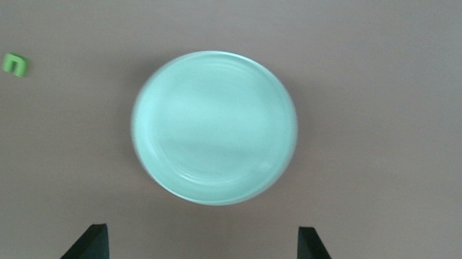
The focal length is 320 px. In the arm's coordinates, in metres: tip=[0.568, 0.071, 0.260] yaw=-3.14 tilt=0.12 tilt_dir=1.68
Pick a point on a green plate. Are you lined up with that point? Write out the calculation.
Green plate: at (214, 128)
Spot straight below the gripper: (213, 115)
Error right in the image ≈ 0.001 m
Error up in the image ≈ -0.017 m
Image right, in the arm's axes = (cos(yaw), sin(yaw)) = (cos(-3.14), sin(-3.14)) = (-1.000, -0.002)
Image up, in the arm's axes = (-sin(yaw), cos(yaw)) = (0.002, -1.000)
Move = error right * image right + error up * image up = 0.001 * (-1.000, -0.002) + (-0.017) * (0.002, -1.000) = (-0.001, 0.017) m
Target = tip + move = (0.568, 0.071) + (-0.001, 0.017) = (0.567, 0.088) m
Distance to move = sqrt((-0.001)^2 + 0.017^2) = 0.017 m
Lined up (within 0.02 m)? 0.017 < 0.02, so yes
